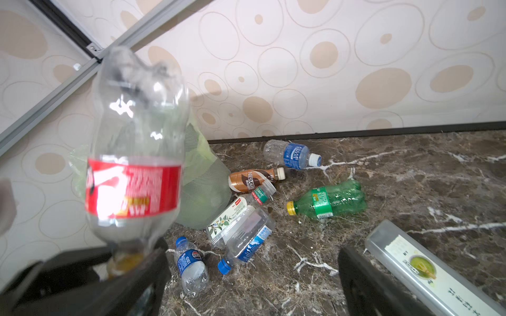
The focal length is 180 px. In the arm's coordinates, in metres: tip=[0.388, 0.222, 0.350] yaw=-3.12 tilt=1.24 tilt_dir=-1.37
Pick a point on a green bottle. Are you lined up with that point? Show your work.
Green bottle: at (329, 201)
Spot straight below the gripper: (333, 303)
Gap right in the image: about 0.044 m (as if seen from straight overhead; perspective puts the point's pixel left of the landing spot)
Gap up in the image: about 0.151 m
Image right, in the arm's axes = (cos(yaw), sin(yaw)) = (cos(-3.12), sin(-3.12)) = (-1.000, -0.022)
Image up, in the arm's axes = (-sin(yaw), cos(yaw)) = (0.022, -1.000)
Move = gap right * image right + gap up * image up = 0.044 * (-1.000, -0.022) + 0.151 * (0.022, -1.000) = (-0.041, -0.152) m
Goal = tip + move = (0.388, 0.222) + (-0.041, -0.152) = (0.347, 0.070) m
Length of the move = sqrt((-0.041)^2 + (-0.152)^2) = 0.157 m
Lined up (within 0.02 m)? 0.157 >= 0.02, so no
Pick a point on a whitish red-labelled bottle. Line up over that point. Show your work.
Whitish red-labelled bottle: at (136, 159)
Spot straight below the gripper: (333, 303)
Gap right in the image: about -0.052 m
Gap up in the image: about 0.046 m
Image right, in the arm's axes = (cos(yaw), sin(yaw)) = (cos(-3.12), sin(-3.12)) = (-1.000, -0.022)
Image up, in the arm's axes = (-sin(yaw), cos(yaw)) = (0.022, -1.000)
Move = gap right * image right + gap up * image up = -0.052 * (-1.000, -0.022) + 0.046 * (0.022, -1.000) = (0.053, -0.045) m
Goal = tip + move = (0.388, 0.222) + (0.053, -0.045) = (0.441, 0.177) m
Length of the move = sqrt(0.053^2 + (-0.045)^2) = 0.070 m
Already lined up (within 0.02 m)? 0.070 >= 0.02, so no
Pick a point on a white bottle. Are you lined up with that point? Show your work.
White bottle: at (194, 273)
Spot straight below the gripper: (333, 303)
Gap right in the image: about -0.288 m
Gap up in the image: about 0.059 m
Image right, in the arm's axes = (cos(yaw), sin(yaw)) = (cos(-3.12), sin(-3.12)) = (-1.000, -0.022)
Image up, in the arm's axes = (-sin(yaw), cos(yaw)) = (0.022, -1.000)
Move = gap right * image right + gap up * image up = -0.288 * (-1.000, -0.022) + 0.059 * (0.022, -1.000) = (0.289, -0.053) m
Goal = tip + move = (0.388, 0.222) + (0.289, -0.053) = (0.677, 0.169) m
Length of the move = sqrt(0.289^2 + (-0.053)^2) = 0.294 m
Lined up (within 0.02 m)? 0.294 >= 0.02, so no
